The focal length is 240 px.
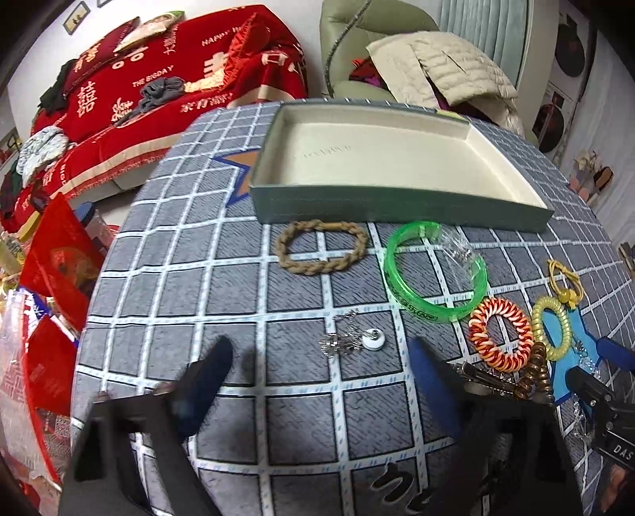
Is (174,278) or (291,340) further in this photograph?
(174,278)

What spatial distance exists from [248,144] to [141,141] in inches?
36.99

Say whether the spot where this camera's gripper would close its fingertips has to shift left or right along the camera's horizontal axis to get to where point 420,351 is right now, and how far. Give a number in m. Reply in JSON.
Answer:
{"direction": "right", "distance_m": 0.046}

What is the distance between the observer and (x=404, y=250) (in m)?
0.170

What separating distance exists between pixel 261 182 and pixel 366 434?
186mm

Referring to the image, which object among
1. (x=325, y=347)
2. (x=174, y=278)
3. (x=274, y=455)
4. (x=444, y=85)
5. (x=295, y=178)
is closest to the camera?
(x=274, y=455)

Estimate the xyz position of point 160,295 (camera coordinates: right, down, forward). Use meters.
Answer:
(-0.113, 0.017, 0.146)

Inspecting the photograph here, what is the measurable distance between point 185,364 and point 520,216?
294 mm

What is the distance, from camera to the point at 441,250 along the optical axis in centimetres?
17.0

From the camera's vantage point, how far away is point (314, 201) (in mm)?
166

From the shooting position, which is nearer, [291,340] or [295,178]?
[291,340]

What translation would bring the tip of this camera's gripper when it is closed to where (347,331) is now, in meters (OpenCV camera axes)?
(0.016, -0.001, 0.005)

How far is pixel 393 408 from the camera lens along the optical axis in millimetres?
110

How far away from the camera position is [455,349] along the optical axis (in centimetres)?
12.7

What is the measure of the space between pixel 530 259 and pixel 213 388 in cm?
26.2

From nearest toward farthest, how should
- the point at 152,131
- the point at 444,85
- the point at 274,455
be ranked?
1. the point at 274,455
2. the point at 444,85
3. the point at 152,131

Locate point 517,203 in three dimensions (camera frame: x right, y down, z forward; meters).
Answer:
(0.174, -0.060, 0.158)

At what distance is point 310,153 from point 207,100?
0.887 meters

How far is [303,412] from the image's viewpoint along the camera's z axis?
0.110m

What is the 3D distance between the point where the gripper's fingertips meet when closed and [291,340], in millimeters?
16

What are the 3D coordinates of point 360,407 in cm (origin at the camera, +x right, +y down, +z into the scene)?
(2.1, 7.0, 11.1)

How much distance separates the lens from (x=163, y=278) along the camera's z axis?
154 mm

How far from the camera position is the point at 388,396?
0.114 m

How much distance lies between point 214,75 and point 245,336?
145.3 centimetres

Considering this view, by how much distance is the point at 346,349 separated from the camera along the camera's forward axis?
0.130 meters

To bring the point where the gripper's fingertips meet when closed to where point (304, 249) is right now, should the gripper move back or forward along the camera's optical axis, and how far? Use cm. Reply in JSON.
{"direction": "forward", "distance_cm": 3.9}

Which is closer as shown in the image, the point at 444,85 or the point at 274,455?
the point at 274,455
